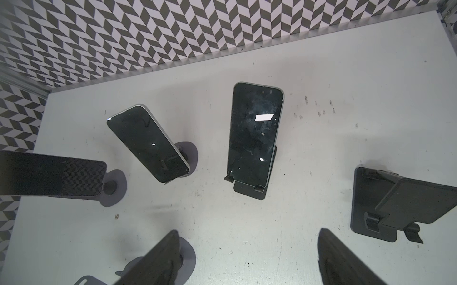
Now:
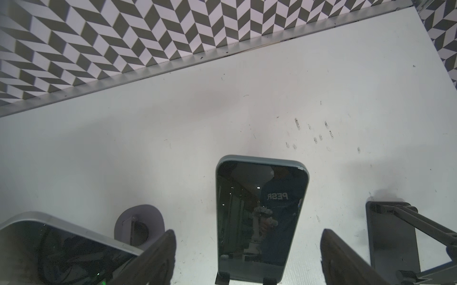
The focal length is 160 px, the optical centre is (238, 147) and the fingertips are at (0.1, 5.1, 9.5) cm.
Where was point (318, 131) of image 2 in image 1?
[323, 107]
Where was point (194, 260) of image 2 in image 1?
[212, 184]
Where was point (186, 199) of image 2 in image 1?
[215, 143]
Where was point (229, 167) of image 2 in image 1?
[239, 90]
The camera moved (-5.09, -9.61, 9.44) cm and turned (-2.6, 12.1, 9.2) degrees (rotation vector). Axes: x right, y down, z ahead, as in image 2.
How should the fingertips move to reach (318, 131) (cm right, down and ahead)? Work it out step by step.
Same point in image 1: (323, 107)
Lens distortion: small
Without the rotation = (323, 107) rotated by (2.6, -12.1, -9.2) degrees = (277, 93)
Disparity in x = 277 - 318 = -41 px
Pixels from centre = 277 - 238 = 39 px
Depth = (focal length * move right - pixels from centre * move ahead) / disparity = (160 * (-5.09) - 39 * 9.44) / (-41) = (-814.4 - 368.16) / (-41) = -1182.56 / (-41) = 28.8 cm
Right of the camera = (x - centre x) * depth / focal length = (318 - 238) * 28.8 / 160 = 14.4 cm
Down from the camera = (y - centre y) * depth / focal length = (131 - 147) * 28.8 / 160 = -2.9 cm
From the fingertips = (right, down, depth) - fingertips = (14.4, -2.9, 28.8) - (0.1, 5.1, 9.5) = (14.3, -8.0, 19.3) cm
Between the fingers? no
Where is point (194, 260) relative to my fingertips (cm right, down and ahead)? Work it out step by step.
Same point in image 1: (212, 184)
Lens distortion: small
Without the rotation = (212, 184) rotated by (2.6, -12.1, -9.2) degrees = (182, 185)
Disparity in y = 185 - 260 = -75 px
Pixels from centre = 185 - 147 = 38 px
Depth = (focal length * move down - pixels from centre * move ahead) / disparity = (160 * (-9.61) - 38 * 9.44) / (-75) = (-1537.6 - 358.72) / (-75) = -1896.32 / (-75) = 25.3 cm
Right of the camera: about -7.1 cm
Down from the camera: about 16.8 cm
From the fingertips = (right, down, depth) - fingertips = (-7.1, 16.8, 25.3) - (0.1, 5.1, 9.5) = (-7.2, 11.7, 15.8) cm
Between the fingers? no
